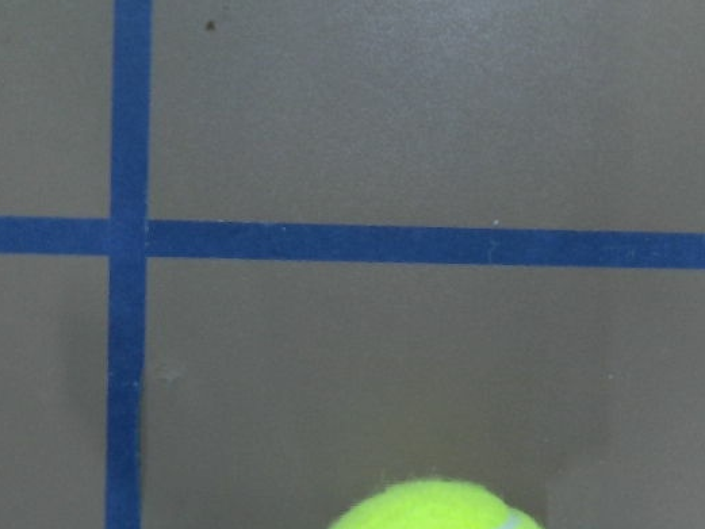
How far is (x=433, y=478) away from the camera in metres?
0.173

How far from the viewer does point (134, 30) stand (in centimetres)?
17.2

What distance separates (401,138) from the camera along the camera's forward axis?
17.1 cm

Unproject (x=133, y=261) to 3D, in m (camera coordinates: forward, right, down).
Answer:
(0.174, -0.060, -0.001)

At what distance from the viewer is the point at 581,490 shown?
0.173 m

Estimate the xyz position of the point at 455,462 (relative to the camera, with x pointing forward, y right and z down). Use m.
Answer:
(0.173, 0.029, 0.055)

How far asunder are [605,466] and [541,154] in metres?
0.090

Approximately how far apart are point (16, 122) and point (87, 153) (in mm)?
20

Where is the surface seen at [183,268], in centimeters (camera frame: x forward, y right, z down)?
(17.3, -4.6, 0.1)

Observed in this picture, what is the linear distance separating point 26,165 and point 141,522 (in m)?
0.103

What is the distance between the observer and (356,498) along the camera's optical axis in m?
0.174

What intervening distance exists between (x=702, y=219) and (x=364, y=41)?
0.348ft

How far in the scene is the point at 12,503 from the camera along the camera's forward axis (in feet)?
0.576

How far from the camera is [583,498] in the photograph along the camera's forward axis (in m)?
0.173

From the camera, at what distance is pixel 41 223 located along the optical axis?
17.4 centimetres

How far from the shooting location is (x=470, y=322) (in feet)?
0.564

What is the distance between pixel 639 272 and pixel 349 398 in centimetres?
8.8

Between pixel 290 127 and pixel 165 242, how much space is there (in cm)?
4.6
